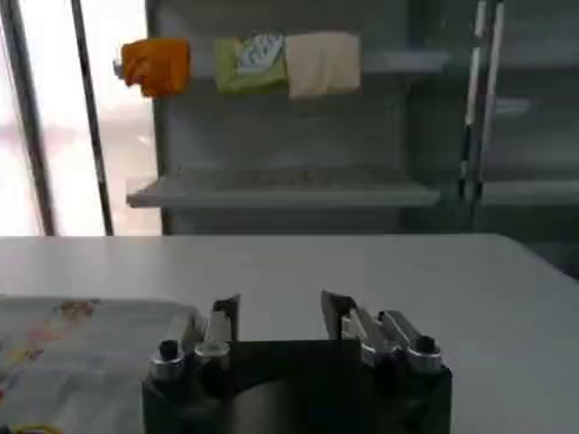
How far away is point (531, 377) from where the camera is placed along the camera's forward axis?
28.5cm

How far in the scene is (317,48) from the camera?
1024 millimetres

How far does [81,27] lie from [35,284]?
762mm

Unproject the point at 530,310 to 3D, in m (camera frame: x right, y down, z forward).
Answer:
(0.228, 0.089, 0.375)

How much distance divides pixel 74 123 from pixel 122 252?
1.442 meters

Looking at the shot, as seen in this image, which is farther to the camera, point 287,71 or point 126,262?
point 287,71

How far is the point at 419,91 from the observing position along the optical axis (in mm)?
1319

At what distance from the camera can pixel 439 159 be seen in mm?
1273

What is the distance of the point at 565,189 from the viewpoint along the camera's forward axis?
3.762ft

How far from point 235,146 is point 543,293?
1199 millimetres

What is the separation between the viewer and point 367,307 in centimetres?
38.4

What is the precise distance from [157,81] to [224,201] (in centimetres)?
36.7

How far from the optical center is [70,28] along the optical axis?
1.590 meters

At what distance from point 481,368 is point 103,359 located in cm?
27.4

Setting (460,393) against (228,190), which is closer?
(460,393)

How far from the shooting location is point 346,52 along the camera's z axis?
1.022 metres

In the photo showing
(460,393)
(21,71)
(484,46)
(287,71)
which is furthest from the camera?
(21,71)

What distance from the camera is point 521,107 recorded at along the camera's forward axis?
54.51 inches

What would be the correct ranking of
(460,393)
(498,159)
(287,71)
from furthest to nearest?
(498,159) → (287,71) → (460,393)

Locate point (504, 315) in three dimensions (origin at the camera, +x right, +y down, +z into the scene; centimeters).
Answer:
(20.0, 9.2, 36.8)

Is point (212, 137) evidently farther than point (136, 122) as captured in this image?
No

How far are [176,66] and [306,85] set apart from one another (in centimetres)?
34.9

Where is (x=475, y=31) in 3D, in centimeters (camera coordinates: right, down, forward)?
(42.3, -42.2, 90.7)
